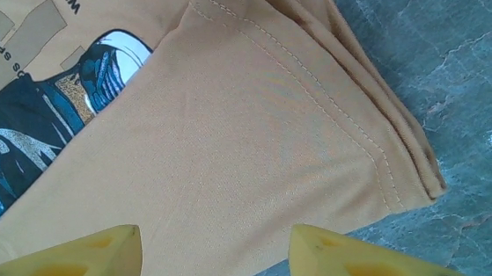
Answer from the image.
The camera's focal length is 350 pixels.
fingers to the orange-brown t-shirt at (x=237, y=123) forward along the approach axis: 74 millimetres
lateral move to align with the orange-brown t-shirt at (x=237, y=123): 10 millimetres right
